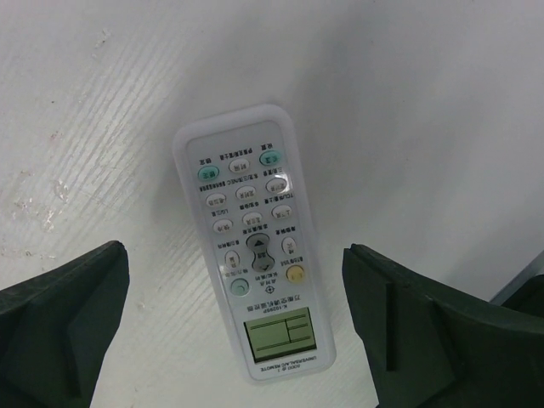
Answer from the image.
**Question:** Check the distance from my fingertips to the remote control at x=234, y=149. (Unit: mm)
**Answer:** about 40 millimeters

